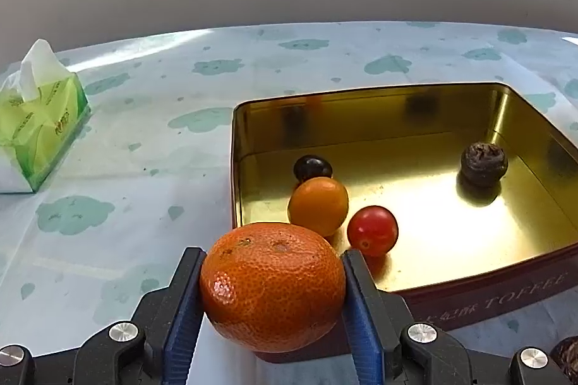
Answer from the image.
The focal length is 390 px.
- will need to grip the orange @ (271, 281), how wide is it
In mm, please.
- 39 mm
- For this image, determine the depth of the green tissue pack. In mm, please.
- 285 mm
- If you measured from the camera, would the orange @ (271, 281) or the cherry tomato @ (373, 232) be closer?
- The orange
